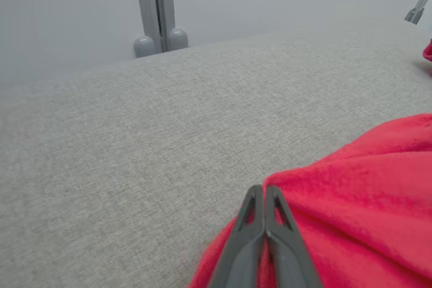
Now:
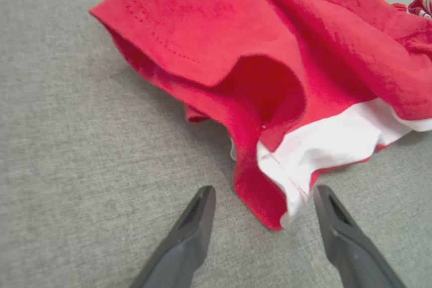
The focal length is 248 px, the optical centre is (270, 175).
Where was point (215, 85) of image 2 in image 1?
moved
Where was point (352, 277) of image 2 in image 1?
on the gripper
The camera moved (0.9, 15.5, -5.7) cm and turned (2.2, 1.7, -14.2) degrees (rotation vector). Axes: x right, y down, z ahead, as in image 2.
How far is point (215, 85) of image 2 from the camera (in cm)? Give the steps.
Match in image 1: it moved, so can't triangulate
Estimated depth ≈ 10.3 cm
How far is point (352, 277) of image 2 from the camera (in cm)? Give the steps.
Match in image 1: it moves with the camera, so can't triangulate
Estimated depth ≈ 7.0 cm
